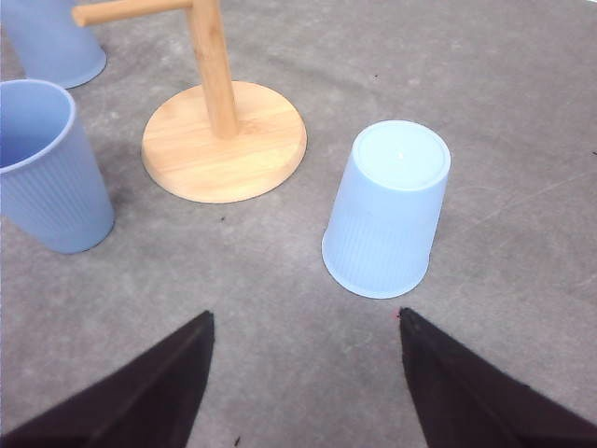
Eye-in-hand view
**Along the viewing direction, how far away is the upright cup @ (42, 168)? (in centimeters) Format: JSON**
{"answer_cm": 24.8}

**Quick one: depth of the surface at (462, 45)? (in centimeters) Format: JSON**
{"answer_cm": 49.5}

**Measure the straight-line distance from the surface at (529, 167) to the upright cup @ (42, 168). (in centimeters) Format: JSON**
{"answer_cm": 38.4}

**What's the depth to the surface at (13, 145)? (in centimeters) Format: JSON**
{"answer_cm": 30.0}

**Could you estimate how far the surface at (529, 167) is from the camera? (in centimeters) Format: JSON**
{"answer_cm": 38.7}

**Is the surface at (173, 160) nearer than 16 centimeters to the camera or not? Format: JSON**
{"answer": false}

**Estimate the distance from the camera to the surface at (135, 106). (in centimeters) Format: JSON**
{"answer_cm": 42.7}

